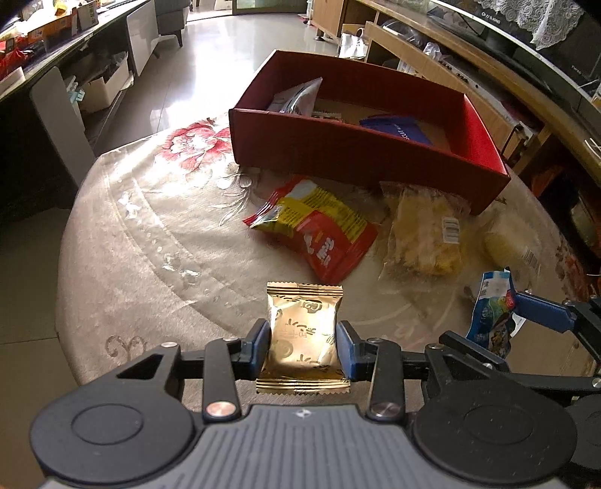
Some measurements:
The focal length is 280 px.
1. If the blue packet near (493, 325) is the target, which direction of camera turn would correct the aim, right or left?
right
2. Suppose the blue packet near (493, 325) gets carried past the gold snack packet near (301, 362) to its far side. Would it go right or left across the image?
left
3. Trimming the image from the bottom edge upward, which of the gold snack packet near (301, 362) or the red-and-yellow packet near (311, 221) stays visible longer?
the red-and-yellow packet
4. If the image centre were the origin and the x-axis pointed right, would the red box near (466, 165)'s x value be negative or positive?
positive
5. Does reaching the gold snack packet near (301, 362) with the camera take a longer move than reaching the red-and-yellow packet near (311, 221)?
no
